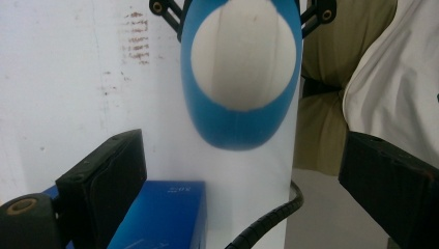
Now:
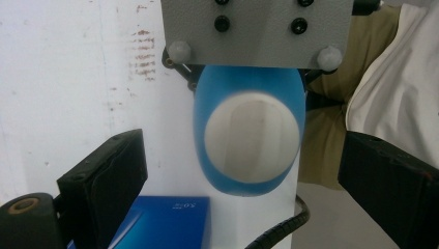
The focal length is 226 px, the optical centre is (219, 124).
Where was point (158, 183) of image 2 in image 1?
[153, 167]
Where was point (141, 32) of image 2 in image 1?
[134, 14]
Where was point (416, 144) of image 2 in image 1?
[412, 128]
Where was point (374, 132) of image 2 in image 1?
[371, 118]
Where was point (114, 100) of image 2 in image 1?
[108, 84]
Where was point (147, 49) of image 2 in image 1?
[140, 31]
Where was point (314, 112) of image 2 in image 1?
[310, 99]
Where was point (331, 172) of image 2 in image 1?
[328, 158]
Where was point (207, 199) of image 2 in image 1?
[202, 184]
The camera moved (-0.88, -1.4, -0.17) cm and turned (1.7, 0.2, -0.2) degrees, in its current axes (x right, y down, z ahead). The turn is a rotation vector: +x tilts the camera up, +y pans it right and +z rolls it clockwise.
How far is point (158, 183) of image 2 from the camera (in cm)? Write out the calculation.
Same point in image 1: (153, 167)
Lens distortion: small
Corrected for the turn = (153, 167) rotated by (-1.7, -0.2, 0.2) degrees = (152, 174)
Parallax in y = 174 - 183 = -9 px, too small to triangulate
Depth by eye ≈ 36.6 cm
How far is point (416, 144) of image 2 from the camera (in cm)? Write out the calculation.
Same point in image 1: (412, 128)
Lens distortion: small
Corrected for the turn = (412, 128) rotated by (-1.7, -0.2, 0.2) degrees = (411, 135)
Parallax in y = 135 - 144 = -9 px, too small to triangulate
Depth by eye ≈ 34.1 cm
